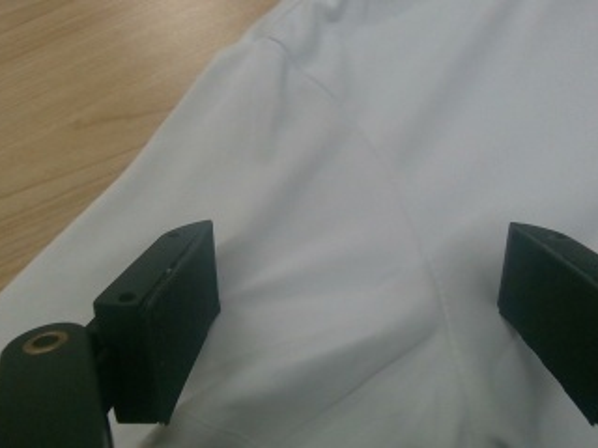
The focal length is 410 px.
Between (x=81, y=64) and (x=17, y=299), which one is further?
(x=81, y=64)

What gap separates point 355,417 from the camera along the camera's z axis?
84mm

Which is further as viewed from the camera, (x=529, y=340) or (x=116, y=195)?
(x=116, y=195)

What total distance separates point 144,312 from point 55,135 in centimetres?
9.3

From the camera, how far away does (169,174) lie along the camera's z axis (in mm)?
122

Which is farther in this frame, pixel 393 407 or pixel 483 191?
pixel 483 191

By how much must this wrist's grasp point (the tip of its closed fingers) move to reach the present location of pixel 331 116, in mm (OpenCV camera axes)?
(-6, -41, 15)

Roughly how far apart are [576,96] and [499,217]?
5.5 cm

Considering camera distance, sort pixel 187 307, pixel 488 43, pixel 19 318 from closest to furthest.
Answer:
pixel 187 307, pixel 19 318, pixel 488 43

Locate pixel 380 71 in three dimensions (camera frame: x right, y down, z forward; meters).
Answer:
(0.027, -0.051, 0.134)

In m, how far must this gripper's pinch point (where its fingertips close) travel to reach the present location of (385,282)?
0.01

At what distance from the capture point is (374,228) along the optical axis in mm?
112

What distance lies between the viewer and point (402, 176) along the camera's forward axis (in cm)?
11.8

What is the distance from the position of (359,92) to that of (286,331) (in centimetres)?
7.9

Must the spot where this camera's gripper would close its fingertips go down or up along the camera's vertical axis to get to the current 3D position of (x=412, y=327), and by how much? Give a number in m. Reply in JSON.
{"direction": "down", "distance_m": 0.018}

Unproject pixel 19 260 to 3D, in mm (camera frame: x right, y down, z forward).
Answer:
(-75, 10, 113)

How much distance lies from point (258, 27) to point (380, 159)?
0.223 feet

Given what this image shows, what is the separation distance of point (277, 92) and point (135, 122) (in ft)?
0.15

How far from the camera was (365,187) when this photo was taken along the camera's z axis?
11.7cm

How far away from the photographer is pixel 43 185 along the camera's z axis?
0.401 feet

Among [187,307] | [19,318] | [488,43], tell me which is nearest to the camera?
[187,307]

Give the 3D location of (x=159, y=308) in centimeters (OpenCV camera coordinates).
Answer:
(-2.3, 1.4, 6.8)

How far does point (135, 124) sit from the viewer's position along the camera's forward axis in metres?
0.13

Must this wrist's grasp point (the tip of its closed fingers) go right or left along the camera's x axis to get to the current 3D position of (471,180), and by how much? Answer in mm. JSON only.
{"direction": "right", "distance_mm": 34}

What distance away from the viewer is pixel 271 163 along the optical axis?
0.12 meters

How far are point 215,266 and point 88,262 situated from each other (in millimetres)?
36

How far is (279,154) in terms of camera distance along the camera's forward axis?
12.3cm
